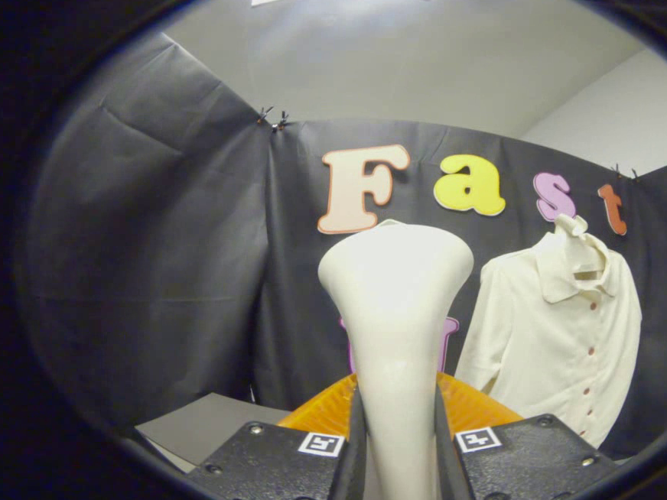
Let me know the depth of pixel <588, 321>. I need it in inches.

Estimated at 8.9 in.

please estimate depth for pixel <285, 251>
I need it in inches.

Roughly 26.9 in from the viewpoint.

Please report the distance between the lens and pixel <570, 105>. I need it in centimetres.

The camera is 99.1 cm from pixel <570, 105>.

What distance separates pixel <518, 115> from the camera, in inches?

About 57.8 in.

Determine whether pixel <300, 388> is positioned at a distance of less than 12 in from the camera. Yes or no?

No.

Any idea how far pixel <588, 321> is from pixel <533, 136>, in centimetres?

~233.0 cm

